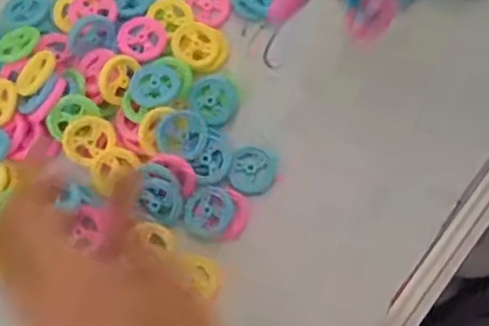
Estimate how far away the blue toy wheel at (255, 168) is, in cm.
35.9
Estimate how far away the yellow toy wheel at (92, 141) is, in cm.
34.7
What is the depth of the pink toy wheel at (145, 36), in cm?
37.5
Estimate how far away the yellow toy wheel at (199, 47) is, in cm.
37.8
